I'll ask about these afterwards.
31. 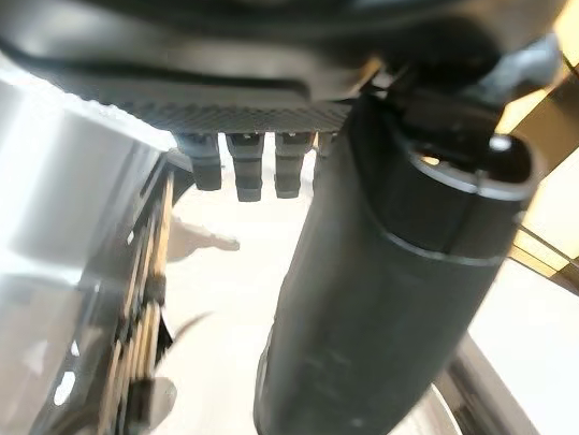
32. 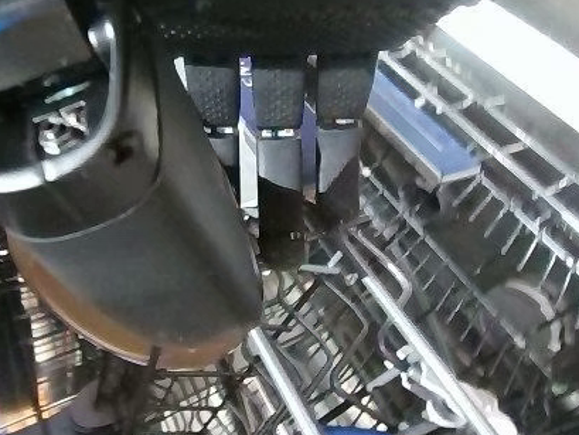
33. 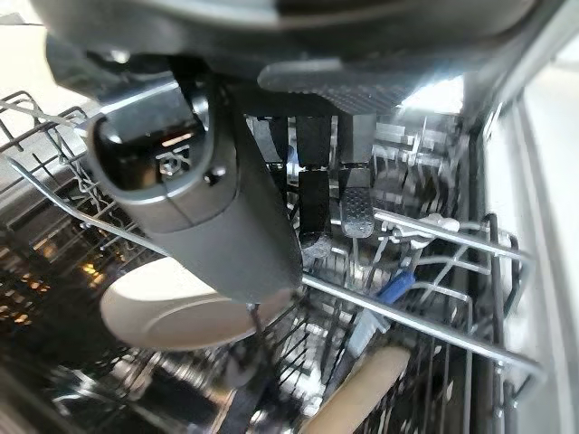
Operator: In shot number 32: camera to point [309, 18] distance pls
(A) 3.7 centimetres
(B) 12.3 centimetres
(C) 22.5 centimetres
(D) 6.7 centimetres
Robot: D
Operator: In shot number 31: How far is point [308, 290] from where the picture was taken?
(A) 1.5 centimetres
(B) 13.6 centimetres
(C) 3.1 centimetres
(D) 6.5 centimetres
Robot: D
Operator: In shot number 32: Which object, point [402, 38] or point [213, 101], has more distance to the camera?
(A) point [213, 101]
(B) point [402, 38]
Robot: A
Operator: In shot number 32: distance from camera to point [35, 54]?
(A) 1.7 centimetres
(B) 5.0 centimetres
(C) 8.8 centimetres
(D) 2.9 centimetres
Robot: B
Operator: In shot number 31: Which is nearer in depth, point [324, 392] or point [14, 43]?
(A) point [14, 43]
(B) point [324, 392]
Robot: A
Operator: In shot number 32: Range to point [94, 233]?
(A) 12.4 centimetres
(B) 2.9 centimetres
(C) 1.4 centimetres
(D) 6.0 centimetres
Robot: D
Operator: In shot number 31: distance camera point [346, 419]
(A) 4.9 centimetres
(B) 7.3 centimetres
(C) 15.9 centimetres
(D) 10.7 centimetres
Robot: B
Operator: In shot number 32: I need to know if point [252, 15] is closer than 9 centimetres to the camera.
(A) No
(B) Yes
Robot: B
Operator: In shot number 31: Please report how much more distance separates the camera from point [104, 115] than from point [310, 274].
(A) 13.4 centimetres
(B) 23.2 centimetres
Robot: B
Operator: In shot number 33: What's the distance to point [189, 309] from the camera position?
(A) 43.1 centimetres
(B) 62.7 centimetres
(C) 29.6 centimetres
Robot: C
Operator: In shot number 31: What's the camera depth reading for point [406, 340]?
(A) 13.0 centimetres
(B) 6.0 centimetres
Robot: B
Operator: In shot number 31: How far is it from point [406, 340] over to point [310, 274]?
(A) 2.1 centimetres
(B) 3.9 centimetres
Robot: A
